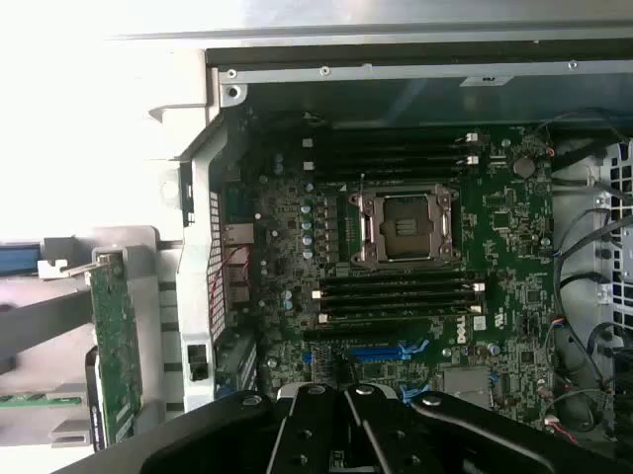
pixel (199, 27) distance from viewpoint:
366 millimetres
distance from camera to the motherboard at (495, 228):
365 millimetres
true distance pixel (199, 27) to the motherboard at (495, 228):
339 millimetres
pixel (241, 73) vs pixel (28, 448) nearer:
Pixel (241, 73)
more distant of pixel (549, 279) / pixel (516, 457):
Pixel (549, 279)
